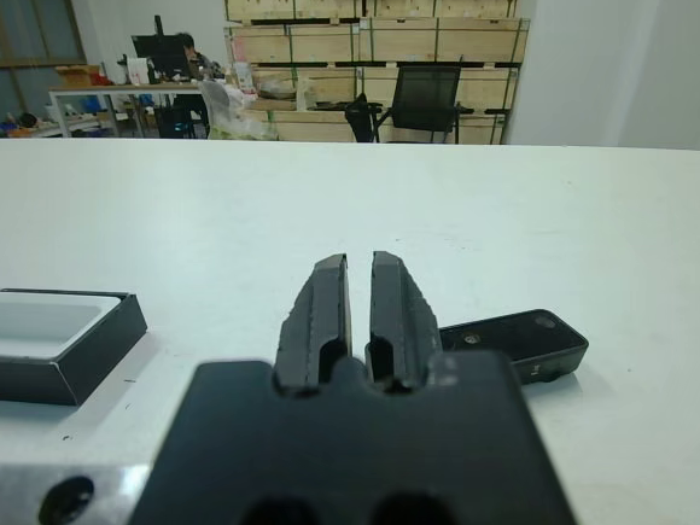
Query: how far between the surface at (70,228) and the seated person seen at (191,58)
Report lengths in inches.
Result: 143.1 inches
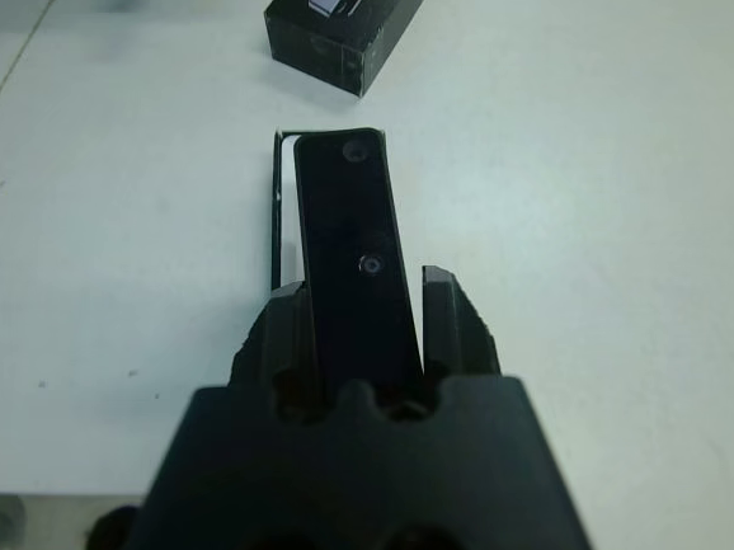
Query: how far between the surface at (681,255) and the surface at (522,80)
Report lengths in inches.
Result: 4.8 inches
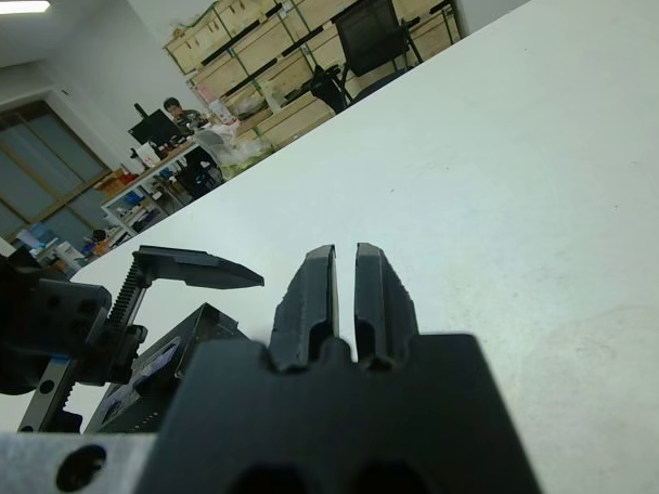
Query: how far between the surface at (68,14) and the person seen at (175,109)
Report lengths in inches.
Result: 65.5 inches
